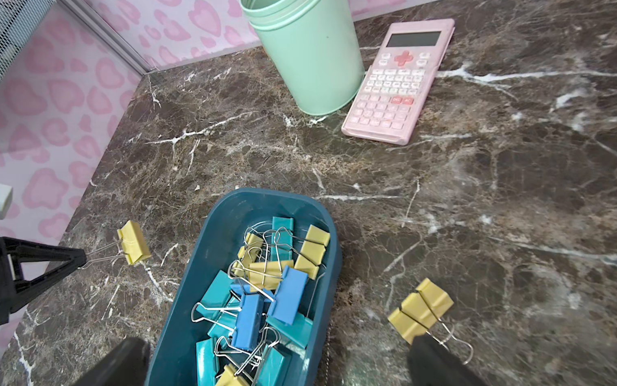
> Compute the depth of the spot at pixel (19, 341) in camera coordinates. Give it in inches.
18.1 in.
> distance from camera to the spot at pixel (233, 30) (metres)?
0.561 m.
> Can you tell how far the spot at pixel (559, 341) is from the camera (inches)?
8.8 in.
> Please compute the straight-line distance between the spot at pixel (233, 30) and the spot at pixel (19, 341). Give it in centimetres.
72.1 cm.
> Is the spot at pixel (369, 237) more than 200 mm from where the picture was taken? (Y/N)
Y.
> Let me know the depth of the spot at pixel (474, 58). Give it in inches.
13.6 in.
